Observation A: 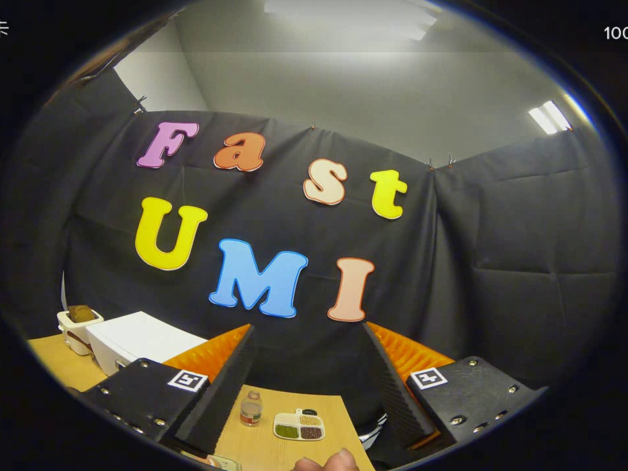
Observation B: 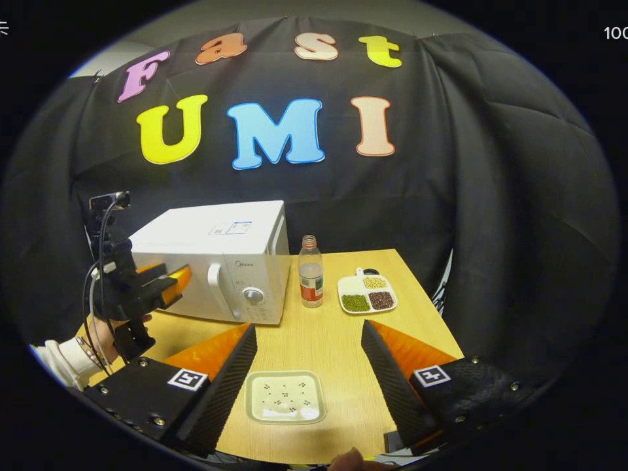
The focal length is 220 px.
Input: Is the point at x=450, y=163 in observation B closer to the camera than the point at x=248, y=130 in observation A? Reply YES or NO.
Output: YES
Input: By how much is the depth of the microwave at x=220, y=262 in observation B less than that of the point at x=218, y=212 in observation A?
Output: 36.8 cm
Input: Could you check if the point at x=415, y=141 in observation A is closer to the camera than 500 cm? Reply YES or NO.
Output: YES
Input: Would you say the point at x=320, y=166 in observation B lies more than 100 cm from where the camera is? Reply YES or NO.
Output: NO
